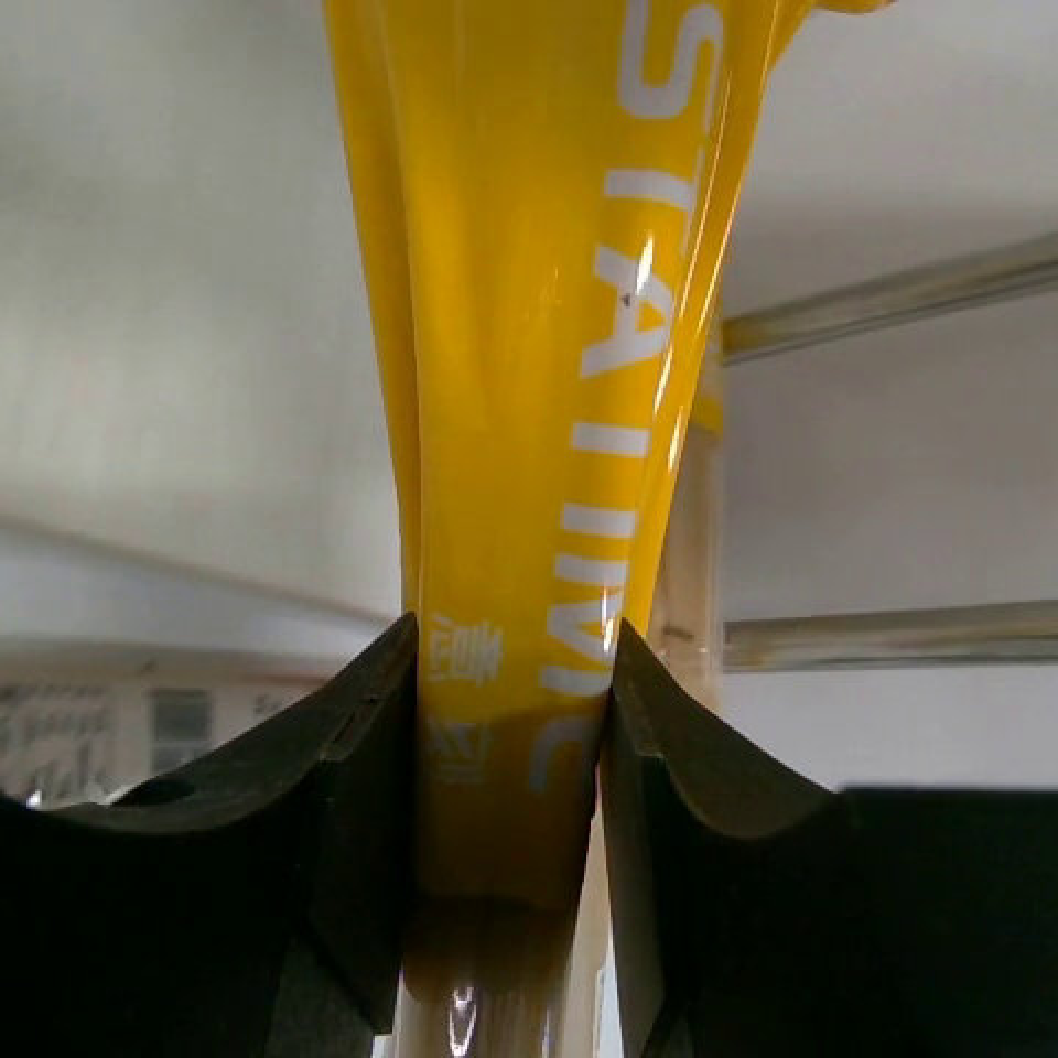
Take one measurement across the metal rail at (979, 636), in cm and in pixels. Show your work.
Physical size ≈ 2.2 cm
Endpoints: (978, 608), (981, 663)
Size in the image = √((981 − 978)² + (663 − 608)²) = 55 px
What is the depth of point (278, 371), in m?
0.25
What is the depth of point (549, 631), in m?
0.11
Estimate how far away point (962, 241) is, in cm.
42.9
